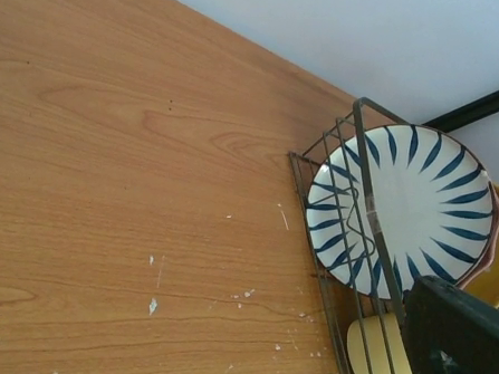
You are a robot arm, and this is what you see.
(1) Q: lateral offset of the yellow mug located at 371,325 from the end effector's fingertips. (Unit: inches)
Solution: 7.4 in to the right
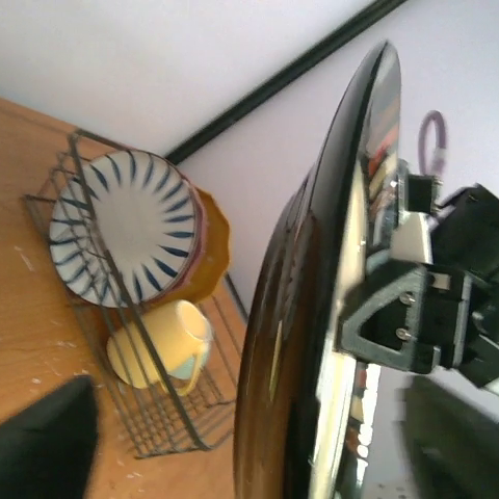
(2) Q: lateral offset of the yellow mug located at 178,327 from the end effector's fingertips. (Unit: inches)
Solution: 3.3 in to the left
